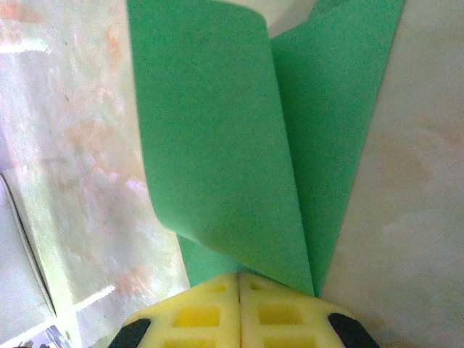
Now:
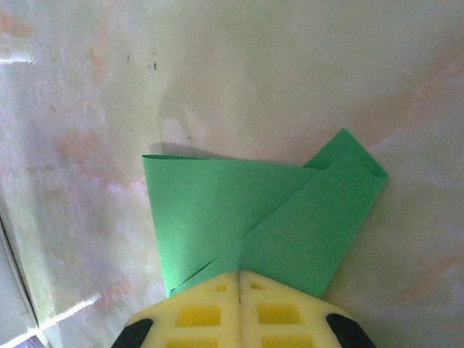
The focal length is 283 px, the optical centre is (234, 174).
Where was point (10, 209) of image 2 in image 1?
[26, 201]
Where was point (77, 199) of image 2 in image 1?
[93, 193]
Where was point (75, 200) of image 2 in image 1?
[90, 195]
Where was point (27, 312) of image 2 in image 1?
[45, 303]
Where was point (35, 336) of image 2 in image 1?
[53, 326]
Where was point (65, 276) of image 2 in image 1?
[82, 271]
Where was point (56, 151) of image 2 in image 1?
[71, 143]
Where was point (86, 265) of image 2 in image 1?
[103, 262]
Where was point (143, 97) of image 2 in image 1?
hidden
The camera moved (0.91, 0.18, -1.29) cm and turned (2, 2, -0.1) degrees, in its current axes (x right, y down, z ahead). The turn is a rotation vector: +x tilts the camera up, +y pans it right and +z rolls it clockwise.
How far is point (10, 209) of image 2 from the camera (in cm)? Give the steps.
In image 1: (26, 201)
Lens distortion: small
Without the rotation = (26, 201) rotated by (-2, -2, 0.1) degrees = (9, 211)
Disparity in y = 211 - 209 = 2 px, too small to triangulate
Depth ~ 33.8 cm
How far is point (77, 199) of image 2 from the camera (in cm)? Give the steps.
In image 1: (93, 193)
Lens distortion: small
Without the rotation = (93, 193) rotated by (-2, -2, 0.1) degrees = (80, 203)
Disparity in y = 203 - 199 = 4 px, too small to triangulate
Depth ~ 18.0 cm
